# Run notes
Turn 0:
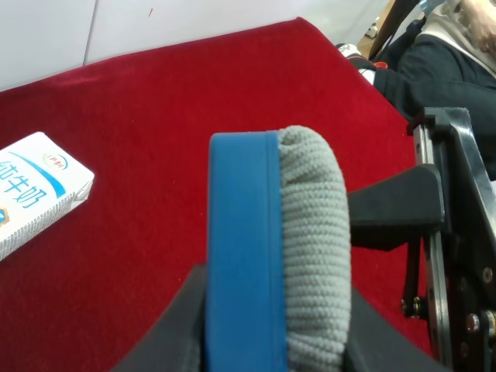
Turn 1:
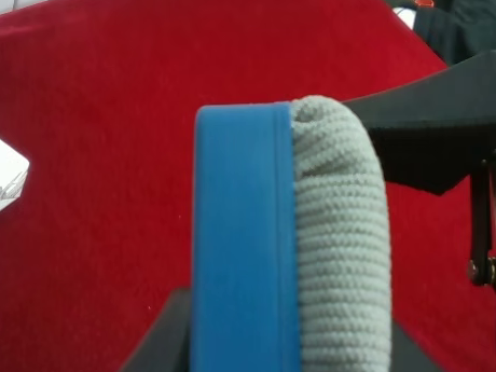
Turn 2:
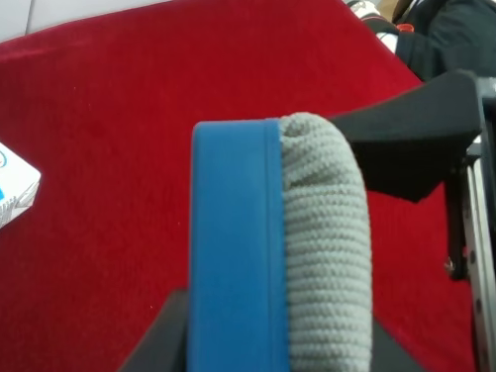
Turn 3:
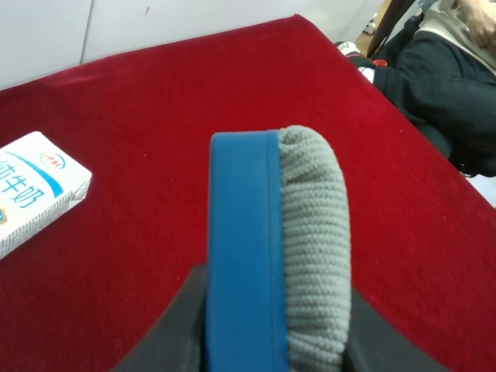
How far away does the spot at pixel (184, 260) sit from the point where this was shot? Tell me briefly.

Close to 44.9 centimetres.

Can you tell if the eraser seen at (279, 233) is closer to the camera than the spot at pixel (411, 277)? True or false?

true

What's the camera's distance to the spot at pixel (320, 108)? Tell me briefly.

Roughly 69.4 centimetres from the viewpoint.

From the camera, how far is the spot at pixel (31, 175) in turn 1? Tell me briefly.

The spot at pixel (31, 175) in turn 1 sits about 45.6 centimetres away.

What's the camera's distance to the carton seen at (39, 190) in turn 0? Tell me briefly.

It's about 38.2 centimetres away.

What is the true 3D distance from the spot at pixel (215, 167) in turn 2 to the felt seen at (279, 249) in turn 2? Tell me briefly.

Estimated: 1.6 centimetres.

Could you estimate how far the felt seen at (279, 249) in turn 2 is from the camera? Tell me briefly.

The depth is 8.5 centimetres.

